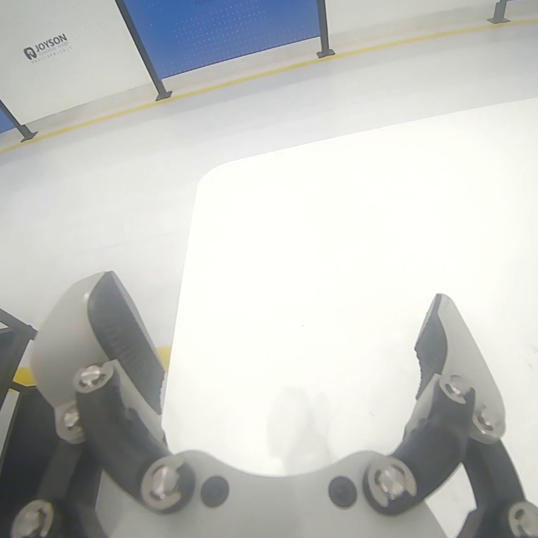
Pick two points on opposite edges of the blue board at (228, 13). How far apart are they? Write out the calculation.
True size ≈ 128.5 cm
Endpoints: (130, 13), (317, 13)
Apparent size = 317 − 130 = 187 px
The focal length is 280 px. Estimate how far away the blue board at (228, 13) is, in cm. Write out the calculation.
Distance from the camera = focal length × true size ÷ apparent size = 280 × 128.5 ÷ 187 = 192.4 cm
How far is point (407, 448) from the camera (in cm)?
7.1
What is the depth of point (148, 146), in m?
2.018
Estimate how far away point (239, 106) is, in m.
2.045
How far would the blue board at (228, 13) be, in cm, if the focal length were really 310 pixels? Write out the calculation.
Distance from the camera = focal length × true size ÷ apparent size = 310 × 128.5 ÷ 187 = 213.0 cm
